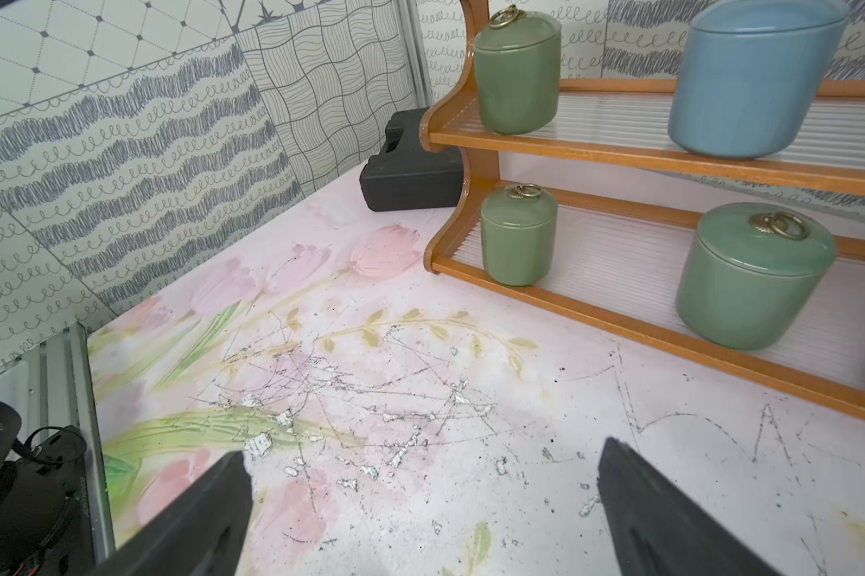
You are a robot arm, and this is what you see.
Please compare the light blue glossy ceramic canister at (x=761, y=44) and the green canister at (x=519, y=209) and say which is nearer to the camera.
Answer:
light blue glossy ceramic canister
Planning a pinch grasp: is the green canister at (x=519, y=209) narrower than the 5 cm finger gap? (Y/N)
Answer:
N
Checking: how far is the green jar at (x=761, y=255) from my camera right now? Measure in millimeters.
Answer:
255
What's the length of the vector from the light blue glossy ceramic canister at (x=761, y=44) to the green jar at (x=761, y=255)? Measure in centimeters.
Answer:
12.9
